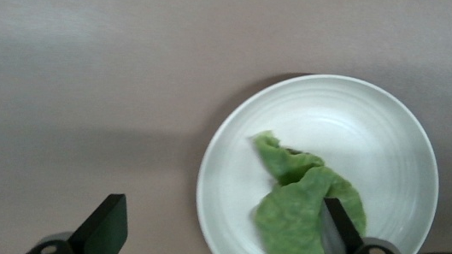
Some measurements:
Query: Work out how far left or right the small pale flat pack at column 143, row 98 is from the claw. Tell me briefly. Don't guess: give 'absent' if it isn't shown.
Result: absent
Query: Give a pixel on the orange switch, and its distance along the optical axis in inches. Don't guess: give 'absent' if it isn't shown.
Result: absent
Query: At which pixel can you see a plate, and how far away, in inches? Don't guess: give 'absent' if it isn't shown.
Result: column 379, row 136, 11.0 inches
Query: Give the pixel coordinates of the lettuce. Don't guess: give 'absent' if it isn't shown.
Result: column 298, row 207
